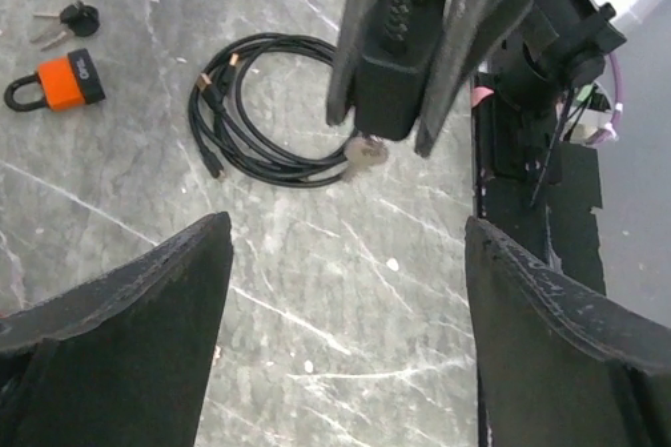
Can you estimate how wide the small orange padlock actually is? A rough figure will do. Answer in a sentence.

The real-world width of the small orange padlock is close to 4 centimetres.

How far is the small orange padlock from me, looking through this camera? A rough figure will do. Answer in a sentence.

From where the picture was taken, the small orange padlock is about 47 centimetres away.

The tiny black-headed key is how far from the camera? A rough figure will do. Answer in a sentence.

Along the camera's viewing axis, the tiny black-headed key is 50 centimetres out.

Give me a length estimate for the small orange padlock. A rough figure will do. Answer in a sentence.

The overall length of the small orange padlock works out to 7 centimetres.

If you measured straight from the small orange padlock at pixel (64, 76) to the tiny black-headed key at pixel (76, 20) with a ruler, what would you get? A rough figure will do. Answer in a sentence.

The estimated distance from the tiny black-headed key at pixel (76, 20) to the small orange padlock at pixel (64, 76) is 7 centimetres.

